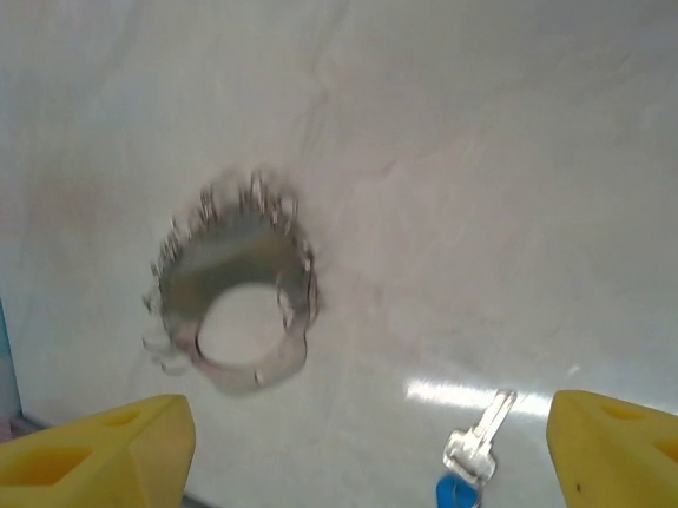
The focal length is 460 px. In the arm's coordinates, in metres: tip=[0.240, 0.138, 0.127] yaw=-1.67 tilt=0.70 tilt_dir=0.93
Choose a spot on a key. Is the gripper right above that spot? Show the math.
Key: at (473, 461)
Where the gripper would land: (539, 297)
Gap right in the picture ≈ -0.028 m
Gap up in the picture ≈ -0.084 m
Picture right, in the arm's axes = (cos(yaw), sin(yaw)) = (cos(-1.67), sin(-1.67)) = (-0.099, -0.995)
Picture up, in the arm's axes = (-sin(yaw), cos(yaw)) = (0.995, -0.099)
Move = gap right * picture right + gap up * picture up = -0.028 * (-0.099, -0.995) + (-0.084) * (0.995, -0.099) = (-0.081, 0.036) m
New position = tip + move = (0.240, 0.138) + (-0.081, 0.036) = (0.159, 0.174) m
Length of the move = sqrt((-0.081)^2 + 0.036^2) = 0.089 m
Lined up (within 0.02 m)? 0.089 >= 0.02, so no
